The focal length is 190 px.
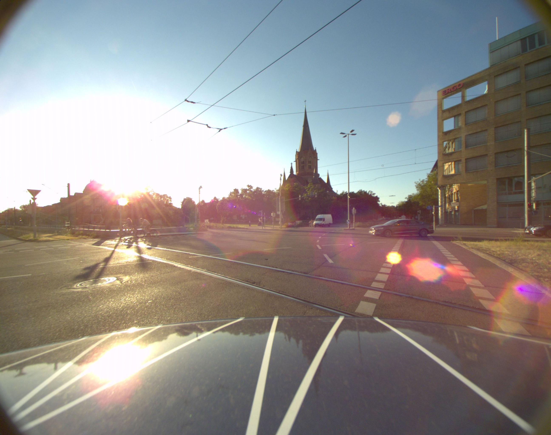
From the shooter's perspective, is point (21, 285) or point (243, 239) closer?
point (21, 285)

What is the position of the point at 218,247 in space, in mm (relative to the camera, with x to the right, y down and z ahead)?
(-3427, 1614, 11383)

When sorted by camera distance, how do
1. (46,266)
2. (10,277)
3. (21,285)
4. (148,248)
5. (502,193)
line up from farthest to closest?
(502,193) > (148,248) > (46,266) > (10,277) > (21,285)

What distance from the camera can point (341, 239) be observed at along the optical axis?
15151 mm

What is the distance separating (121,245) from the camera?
13477mm

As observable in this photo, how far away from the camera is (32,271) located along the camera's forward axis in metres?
6.78

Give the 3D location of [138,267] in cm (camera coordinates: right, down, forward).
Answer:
(-499, 174, 701)

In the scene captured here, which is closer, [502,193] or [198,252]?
[198,252]

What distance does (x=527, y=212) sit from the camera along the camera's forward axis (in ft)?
72.0

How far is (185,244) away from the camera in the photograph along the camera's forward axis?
1299 cm

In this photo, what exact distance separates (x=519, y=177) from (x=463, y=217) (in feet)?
43.4

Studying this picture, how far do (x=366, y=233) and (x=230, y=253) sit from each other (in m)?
15.9

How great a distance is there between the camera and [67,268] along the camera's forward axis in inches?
281

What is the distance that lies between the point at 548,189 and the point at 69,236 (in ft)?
200

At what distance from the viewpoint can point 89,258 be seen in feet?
29.3

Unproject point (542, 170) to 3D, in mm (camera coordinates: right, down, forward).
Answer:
(32480, -5943, 23632)

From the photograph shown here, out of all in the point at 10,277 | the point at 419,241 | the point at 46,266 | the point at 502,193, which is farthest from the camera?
the point at 502,193

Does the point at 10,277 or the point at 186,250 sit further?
the point at 186,250

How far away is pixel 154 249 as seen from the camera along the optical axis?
11.2 m

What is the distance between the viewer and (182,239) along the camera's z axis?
15793 mm

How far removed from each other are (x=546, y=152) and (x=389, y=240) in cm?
2774

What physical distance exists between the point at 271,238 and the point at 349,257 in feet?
31.0

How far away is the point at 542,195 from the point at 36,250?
4972 centimetres
